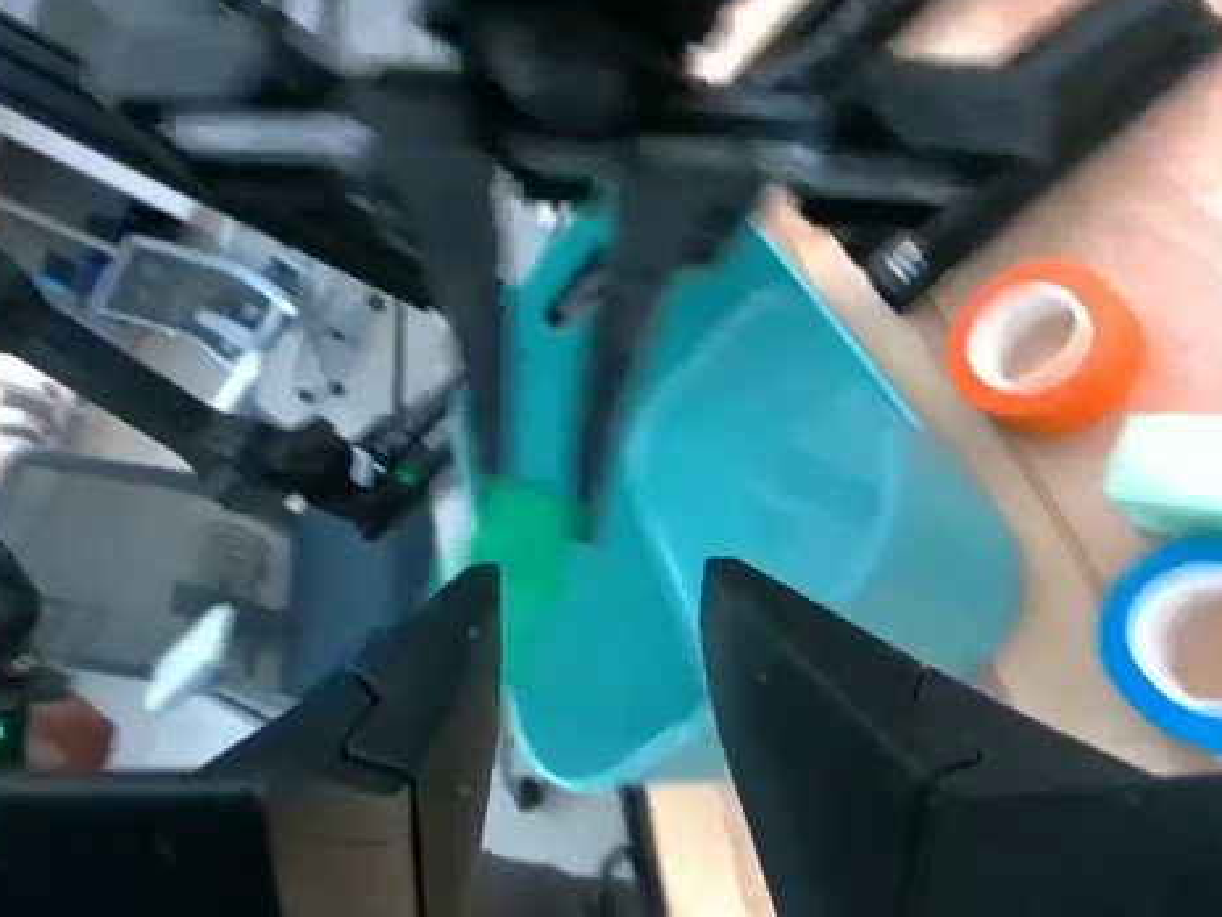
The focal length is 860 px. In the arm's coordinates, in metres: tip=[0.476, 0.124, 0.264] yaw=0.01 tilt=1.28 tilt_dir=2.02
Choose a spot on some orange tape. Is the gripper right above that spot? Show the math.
Orange tape: at (1041, 338)
Going straight down, the gripper lands: right of the image
Offset right in the image ≈ 0.002 m
Offset up in the image ≈ 0.195 m
Image right, in the arm's axes = (cos(yaw), sin(yaw)) = (cos(0.01), sin(0.01)) = (1.000, 0.010)
Image up, in the arm's axes = (-sin(yaw), cos(yaw)) = (-0.010, 1.000)
Move = offset right · image right + offset up · image up = 0.002 · (1.000, 0.010) + 0.195 · (-0.010, 1.000) = (0.000, 0.195) m
Target = tip + move = (0.476, 0.124) + (0.000, 0.195) = (0.476, 0.319) m
Distance to move = √(0.000² + 0.195²) = 0.195 m
Lined up (within 0.02 m)? 0.195 ≥ 0.02, so no
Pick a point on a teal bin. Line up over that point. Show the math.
Teal bin: at (804, 496)
Going straight down, the gripper lands: right of the image
Offset right in the image ≈ -0.121 m
Offset up in the image ≈ 0.189 m
Image right, in the arm's axes = (cos(yaw), sin(yaw)) = (cos(0.01), sin(0.01)) = (1.000, 0.010)
Image up, in the arm's axes = (-sin(yaw), cos(yaw)) = (-0.010, 1.000)
Move = offset right · image right + offset up · image up = -0.121 · (1.000, 0.010) + 0.189 · (-0.010, 1.000) = (-0.123, 0.188) m
Target = tip + move = (0.476, 0.124) + (-0.123, 0.188) = (0.353, 0.312) m
Distance to move = √((-0.123)² + 0.188²) = 0.225 m
Lined up to begin with (within 0.02 m)? 0.225 ≥ 0.02, so no
